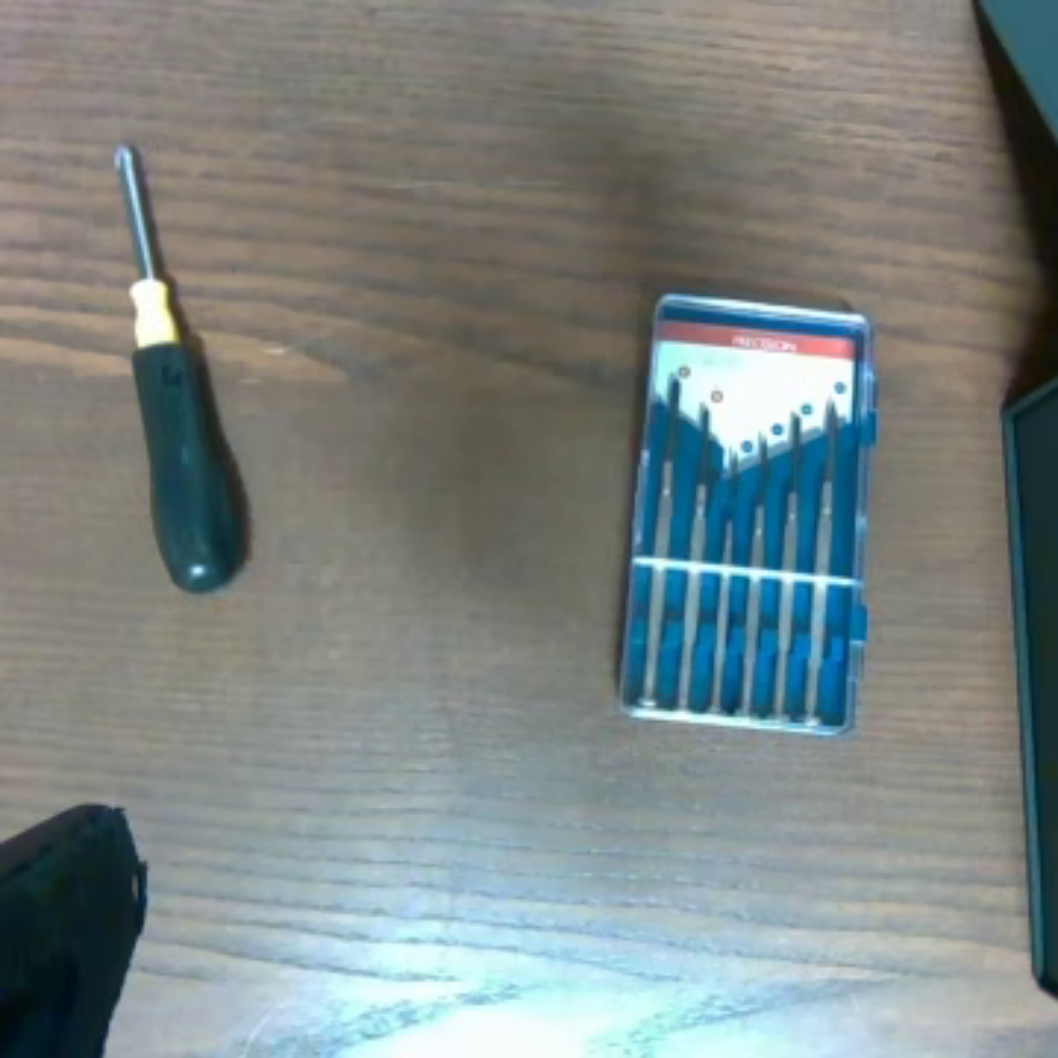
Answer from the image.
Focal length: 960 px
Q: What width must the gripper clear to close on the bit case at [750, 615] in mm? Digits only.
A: 72
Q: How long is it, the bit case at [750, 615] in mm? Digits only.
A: 135
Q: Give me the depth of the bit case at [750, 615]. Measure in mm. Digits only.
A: 290
